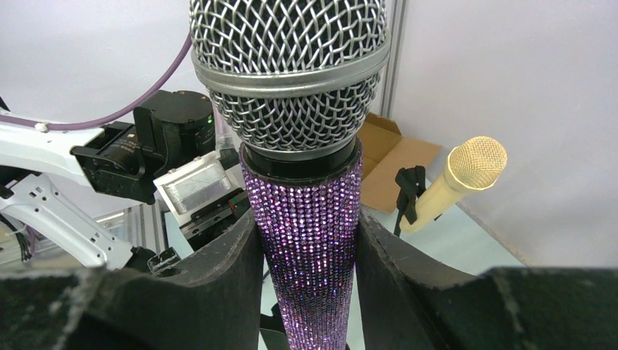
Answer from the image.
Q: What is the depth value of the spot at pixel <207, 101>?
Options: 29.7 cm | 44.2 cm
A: 29.7 cm
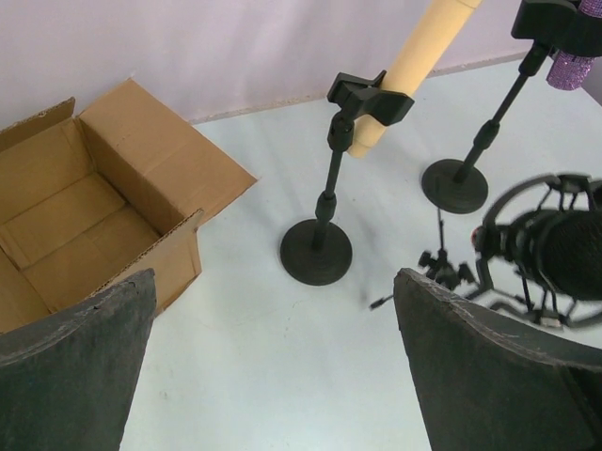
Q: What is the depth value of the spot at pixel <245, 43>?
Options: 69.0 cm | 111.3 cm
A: 69.0 cm
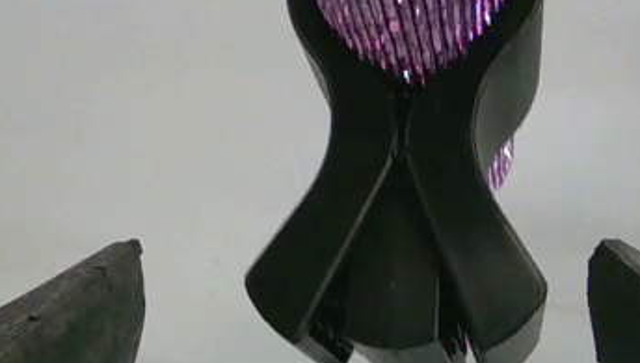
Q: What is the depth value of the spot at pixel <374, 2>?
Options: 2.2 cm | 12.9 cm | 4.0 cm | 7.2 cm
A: 12.9 cm
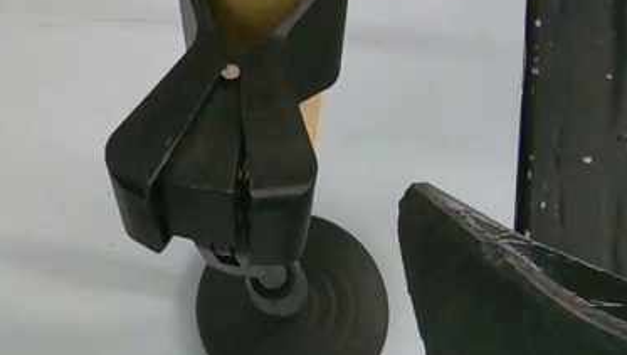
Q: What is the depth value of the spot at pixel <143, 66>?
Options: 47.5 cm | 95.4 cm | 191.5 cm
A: 47.5 cm
